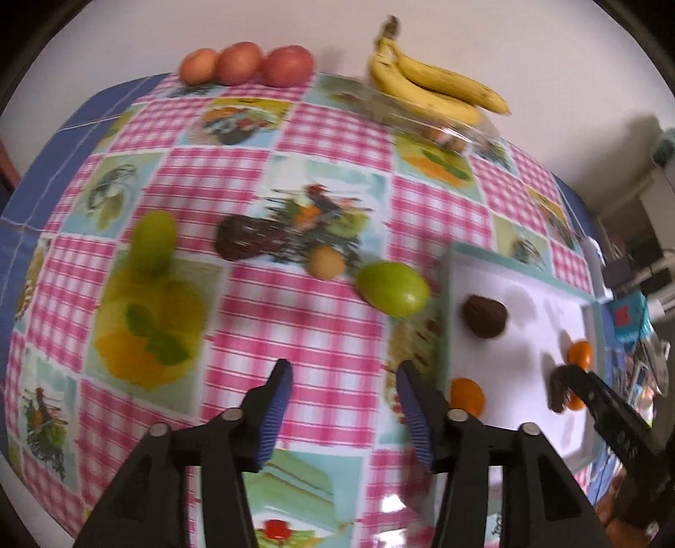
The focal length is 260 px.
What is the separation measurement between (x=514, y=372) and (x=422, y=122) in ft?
0.98

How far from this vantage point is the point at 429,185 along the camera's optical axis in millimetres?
250

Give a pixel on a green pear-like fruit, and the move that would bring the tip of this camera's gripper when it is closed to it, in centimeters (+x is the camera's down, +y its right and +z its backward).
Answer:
(153,241), offset (-7.4, -13.6, -1.7)

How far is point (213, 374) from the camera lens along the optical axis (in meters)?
0.16

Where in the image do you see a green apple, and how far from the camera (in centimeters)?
(393,288), 17.3 centimeters

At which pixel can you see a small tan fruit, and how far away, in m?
(325, 262), 0.182 m

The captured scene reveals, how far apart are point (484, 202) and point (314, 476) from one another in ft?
1.07

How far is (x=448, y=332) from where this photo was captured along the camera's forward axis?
6.83 inches

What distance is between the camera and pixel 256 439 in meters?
0.07

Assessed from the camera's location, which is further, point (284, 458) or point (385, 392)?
point (385, 392)

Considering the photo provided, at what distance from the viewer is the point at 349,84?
0.32 metres

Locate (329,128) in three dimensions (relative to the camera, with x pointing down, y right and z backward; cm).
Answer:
(-19.5, -1.4, -25.5)

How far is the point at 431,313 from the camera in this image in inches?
8.20

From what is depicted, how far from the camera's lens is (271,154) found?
8.90 inches

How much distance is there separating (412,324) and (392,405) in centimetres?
6.6

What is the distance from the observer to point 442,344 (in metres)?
0.18

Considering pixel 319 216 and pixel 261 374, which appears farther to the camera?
pixel 319 216

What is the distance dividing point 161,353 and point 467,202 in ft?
1.07

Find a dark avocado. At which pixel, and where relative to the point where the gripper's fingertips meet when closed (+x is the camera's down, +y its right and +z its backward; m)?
(245, 243), offset (-0.072, -0.067, -0.038)

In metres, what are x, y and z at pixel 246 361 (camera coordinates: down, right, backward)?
(0.045, -0.066, -0.168)

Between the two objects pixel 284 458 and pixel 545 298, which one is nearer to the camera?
pixel 284 458
